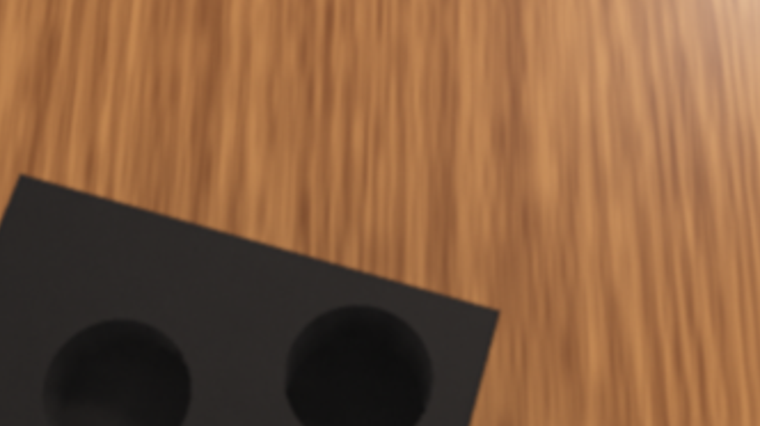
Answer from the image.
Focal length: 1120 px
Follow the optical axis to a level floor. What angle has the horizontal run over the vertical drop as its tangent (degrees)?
22°
